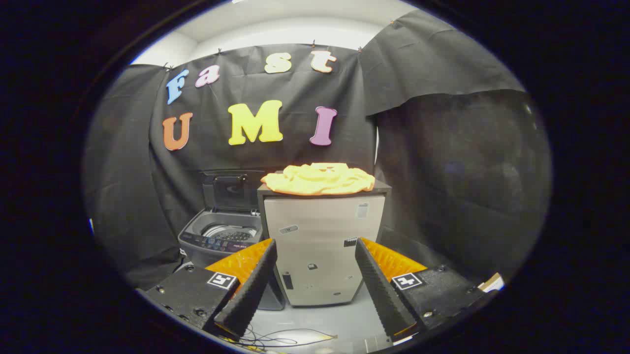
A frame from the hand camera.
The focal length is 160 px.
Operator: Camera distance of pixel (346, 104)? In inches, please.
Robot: Approx. 37.0 in.
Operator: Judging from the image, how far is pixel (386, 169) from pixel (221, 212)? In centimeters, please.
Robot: Approx. 97.1 cm.
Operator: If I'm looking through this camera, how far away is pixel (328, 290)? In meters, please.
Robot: Approx. 0.523 m.
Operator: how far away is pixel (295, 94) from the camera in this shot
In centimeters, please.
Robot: Approx. 86.7 cm.
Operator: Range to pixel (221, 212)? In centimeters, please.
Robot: Approx. 67.3 cm.
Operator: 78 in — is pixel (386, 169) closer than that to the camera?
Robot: Yes.
